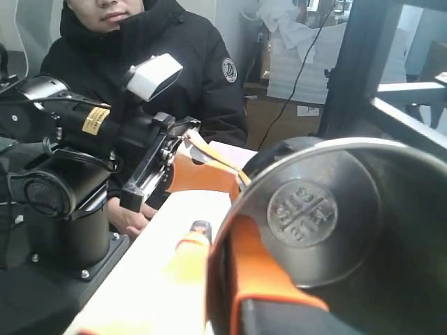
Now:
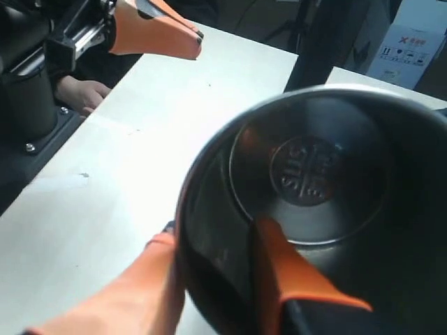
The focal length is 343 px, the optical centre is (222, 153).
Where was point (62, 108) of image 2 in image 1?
[114, 234]
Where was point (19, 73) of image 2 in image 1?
[86, 209]
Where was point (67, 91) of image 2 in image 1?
[112, 211]
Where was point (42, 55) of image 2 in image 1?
[105, 192]
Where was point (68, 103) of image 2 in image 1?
[114, 224]
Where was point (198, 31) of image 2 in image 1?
[238, 169]
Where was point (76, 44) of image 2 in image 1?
[144, 191]
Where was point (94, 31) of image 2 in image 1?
[157, 178]
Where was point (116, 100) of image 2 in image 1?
[160, 222]
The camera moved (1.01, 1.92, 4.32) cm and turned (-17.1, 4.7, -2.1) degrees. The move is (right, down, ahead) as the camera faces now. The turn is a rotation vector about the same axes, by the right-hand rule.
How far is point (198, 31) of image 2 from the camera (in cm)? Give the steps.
In image 1: (238, 169)
Lens distortion: small
With the camera's turn undone = (238, 169) rotated by (17.1, -4.7, 2.1) degrees = (211, 65)
Disparity in y = 65 - 31 = 34 px
Pixels from centre = 65 - 153 = -88 px
Depth = (focal length * move down - pixels from centre * move ahead) / disparity = (343 * 1.92 - (-88) * 4.32) / 34 = (658.56 - (-380.16)) / 34 = 1038.72 / 34 = 30.6 cm
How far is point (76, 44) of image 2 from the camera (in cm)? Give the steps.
In image 1: (144, 191)
Lens distortion: small
With the camera's turn undone = (144, 191) rotated by (17.1, -4.7, 2.1) degrees = (113, 84)
Disparity in y = 84 - 44 = 40 px
Pixels from centre = 84 - 153 = -69 px
Depth = (focal length * move down - pixels from centre * move ahead) / disparity = (343 * 1.92 - (-69) * 4.32) / 40 = (658.56 - (-298.08)) / 40 = 956.64 / 40 = 23.9 cm
